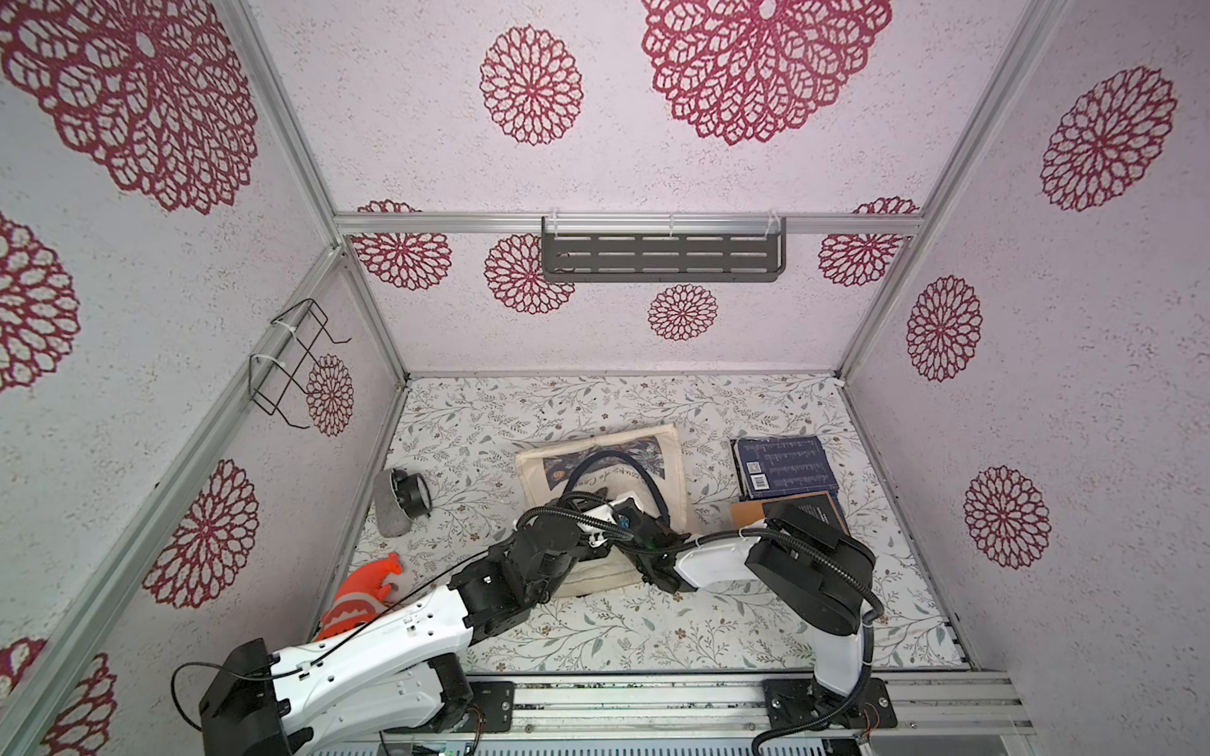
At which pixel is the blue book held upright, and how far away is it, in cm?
(763, 464), 99.6 cm
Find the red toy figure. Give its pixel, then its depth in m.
(363, 594), 0.799 m
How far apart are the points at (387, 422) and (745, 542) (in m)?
0.974
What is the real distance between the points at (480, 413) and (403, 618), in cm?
70.5
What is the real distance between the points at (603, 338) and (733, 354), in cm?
35.2
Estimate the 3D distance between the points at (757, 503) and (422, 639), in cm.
67.4
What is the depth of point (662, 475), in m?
0.844
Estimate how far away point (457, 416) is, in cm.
115.2
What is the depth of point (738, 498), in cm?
99.2
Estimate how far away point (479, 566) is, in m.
0.565
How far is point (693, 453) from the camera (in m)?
1.081
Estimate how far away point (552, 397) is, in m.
1.194
